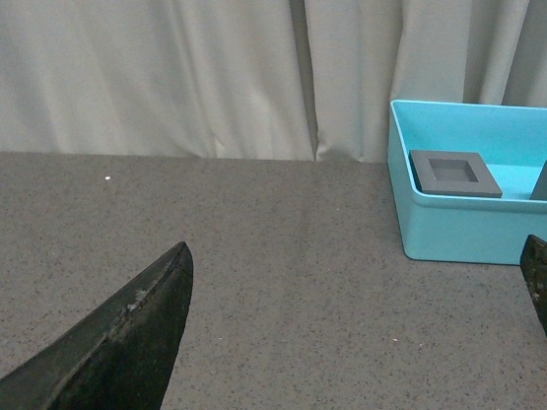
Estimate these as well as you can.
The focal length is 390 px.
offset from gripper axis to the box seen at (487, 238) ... Right by 7.1 inches and down by 8.0 inches.
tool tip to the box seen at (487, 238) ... 14.9 inches.
